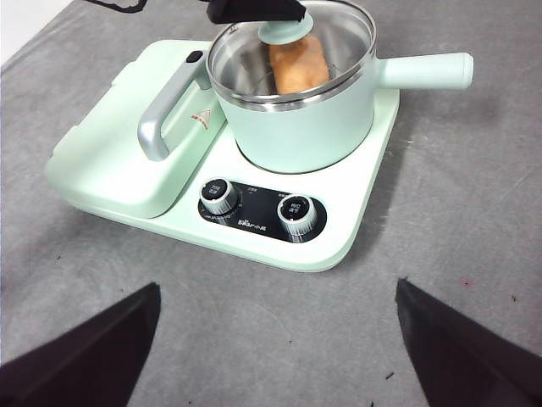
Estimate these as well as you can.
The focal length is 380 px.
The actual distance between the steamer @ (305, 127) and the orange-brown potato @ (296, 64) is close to 0.06 m.
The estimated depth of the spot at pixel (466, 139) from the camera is 0.42 m.
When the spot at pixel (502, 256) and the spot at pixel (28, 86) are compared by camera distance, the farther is the spot at pixel (28, 86).
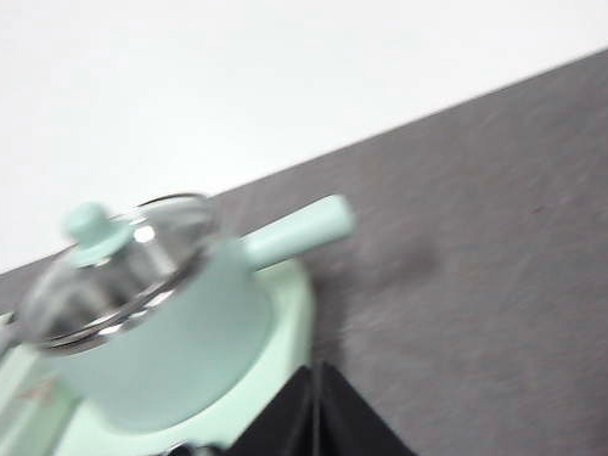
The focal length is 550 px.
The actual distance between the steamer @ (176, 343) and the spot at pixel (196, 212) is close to 0.10 m.
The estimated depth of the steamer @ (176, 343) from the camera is 0.33 m.
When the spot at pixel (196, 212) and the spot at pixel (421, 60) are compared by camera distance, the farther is the spot at pixel (421, 60).
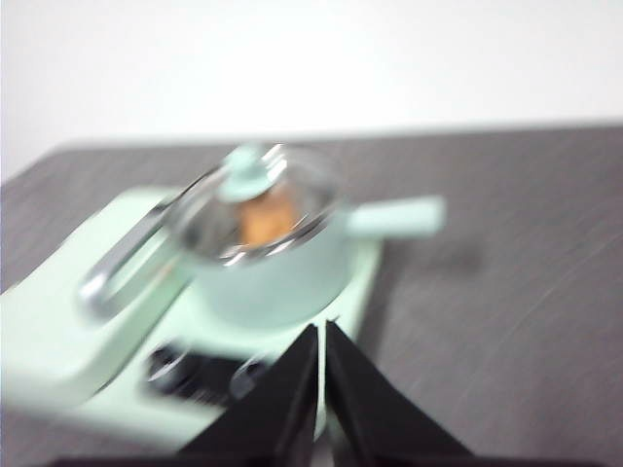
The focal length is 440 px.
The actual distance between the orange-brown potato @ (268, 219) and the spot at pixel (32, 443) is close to 0.30 m.
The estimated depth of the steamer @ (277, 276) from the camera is 0.35 m.
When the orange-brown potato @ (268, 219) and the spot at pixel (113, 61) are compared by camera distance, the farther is the spot at pixel (113, 61).
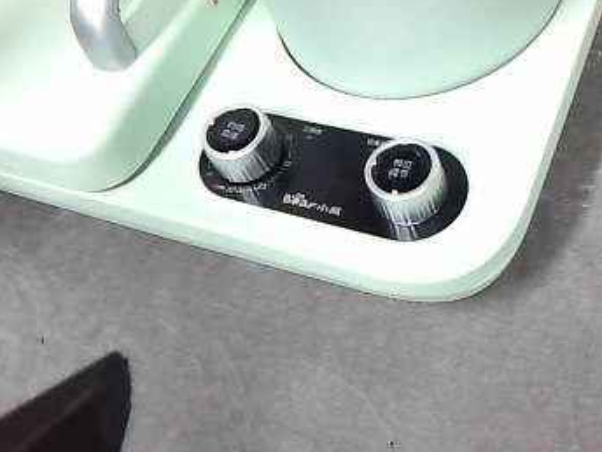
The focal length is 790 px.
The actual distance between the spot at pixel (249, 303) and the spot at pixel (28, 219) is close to 0.16 m.
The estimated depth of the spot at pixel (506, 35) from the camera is 0.35 m.
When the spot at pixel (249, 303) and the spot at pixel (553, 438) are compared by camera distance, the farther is the spot at pixel (249, 303).
